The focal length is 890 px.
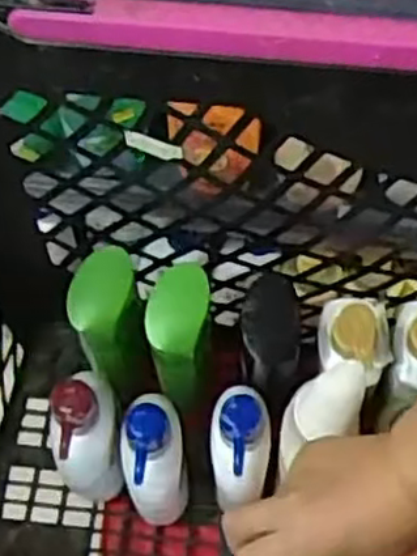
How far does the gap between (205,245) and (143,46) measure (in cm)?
23.2

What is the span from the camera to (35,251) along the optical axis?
2.550 feet

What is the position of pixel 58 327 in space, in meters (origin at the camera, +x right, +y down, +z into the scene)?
(-0.145, 0.047, 0.876)

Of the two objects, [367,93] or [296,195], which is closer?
[367,93]

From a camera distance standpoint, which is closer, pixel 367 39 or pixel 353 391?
pixel 367 39

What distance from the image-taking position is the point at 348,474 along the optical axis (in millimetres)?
553

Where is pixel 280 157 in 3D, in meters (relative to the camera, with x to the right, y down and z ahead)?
(0.051, -0.085, 0.624)

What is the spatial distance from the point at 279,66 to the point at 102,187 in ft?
0.650

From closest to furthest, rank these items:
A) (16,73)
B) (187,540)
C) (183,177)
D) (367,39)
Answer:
(367,39) → (16,73) → (183,177) → (187,540)

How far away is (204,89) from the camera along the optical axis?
0.569 meters

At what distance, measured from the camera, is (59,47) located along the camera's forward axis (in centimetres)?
54.5

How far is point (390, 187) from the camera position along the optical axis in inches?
25.01

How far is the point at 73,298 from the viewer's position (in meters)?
0.700

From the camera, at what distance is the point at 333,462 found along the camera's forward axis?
563 mm

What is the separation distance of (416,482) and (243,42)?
276mm

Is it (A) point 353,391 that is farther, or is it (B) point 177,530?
(B) point 177,530

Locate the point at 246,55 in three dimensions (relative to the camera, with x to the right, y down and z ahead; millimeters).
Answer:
(23, -137, 535)

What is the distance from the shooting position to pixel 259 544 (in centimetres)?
56.5

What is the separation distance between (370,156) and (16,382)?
437 mm

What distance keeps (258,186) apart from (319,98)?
11.2 centimetres

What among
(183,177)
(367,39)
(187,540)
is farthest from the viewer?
(187,540)

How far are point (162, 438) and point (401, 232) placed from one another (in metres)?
0.239

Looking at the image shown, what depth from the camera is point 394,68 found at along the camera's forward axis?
0.527 meters
